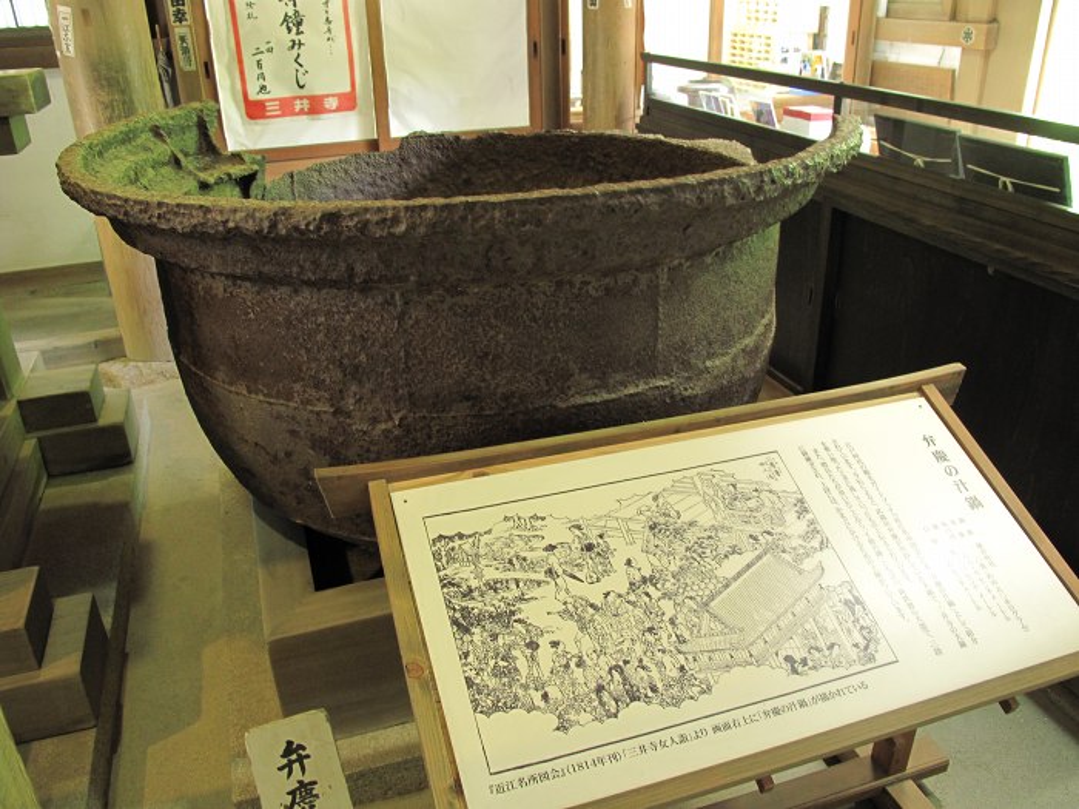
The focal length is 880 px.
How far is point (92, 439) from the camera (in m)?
2.709
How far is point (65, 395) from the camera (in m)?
2.695
